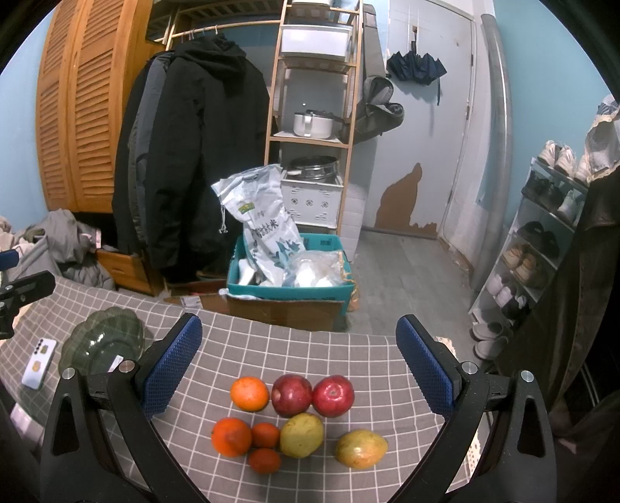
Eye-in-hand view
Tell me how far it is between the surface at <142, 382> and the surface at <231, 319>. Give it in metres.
0.430 metres
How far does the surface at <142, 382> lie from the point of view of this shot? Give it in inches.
2.2 inches
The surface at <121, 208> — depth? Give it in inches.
25.1 inches
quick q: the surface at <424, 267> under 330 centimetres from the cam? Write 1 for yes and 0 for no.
1
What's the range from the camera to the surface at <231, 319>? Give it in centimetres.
46.5 centimetres
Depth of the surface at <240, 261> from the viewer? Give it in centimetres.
74.2 centimetres
